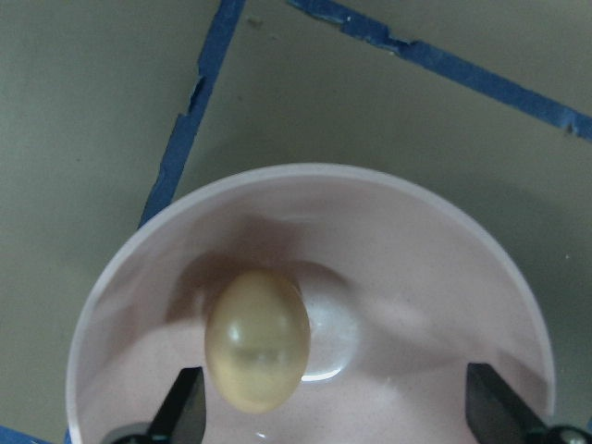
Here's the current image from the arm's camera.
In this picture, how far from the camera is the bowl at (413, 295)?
18.0cm.
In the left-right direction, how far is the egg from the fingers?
From here, 2.8cm to the left.
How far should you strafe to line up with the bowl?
Approximately 3.6cm to the right.
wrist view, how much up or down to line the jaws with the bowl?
Estimate: 2.5cm up.
